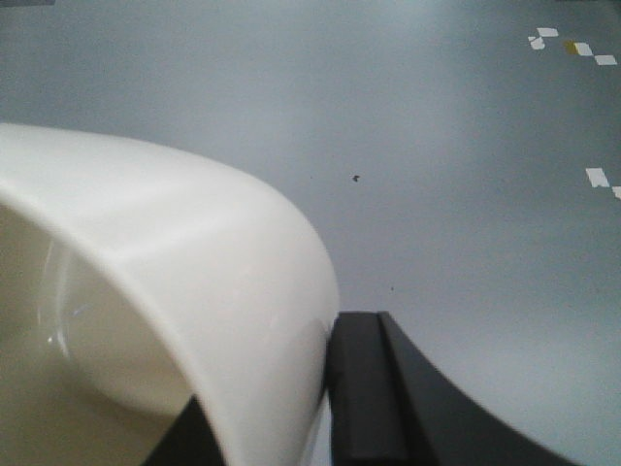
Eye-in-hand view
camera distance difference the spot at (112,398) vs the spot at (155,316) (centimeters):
8.2
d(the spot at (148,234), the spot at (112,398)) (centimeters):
9.5
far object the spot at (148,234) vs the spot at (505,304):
spot at (505,304)
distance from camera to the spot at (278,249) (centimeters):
10.5
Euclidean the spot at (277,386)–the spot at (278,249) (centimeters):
3.0
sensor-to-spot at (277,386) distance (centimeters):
8.5
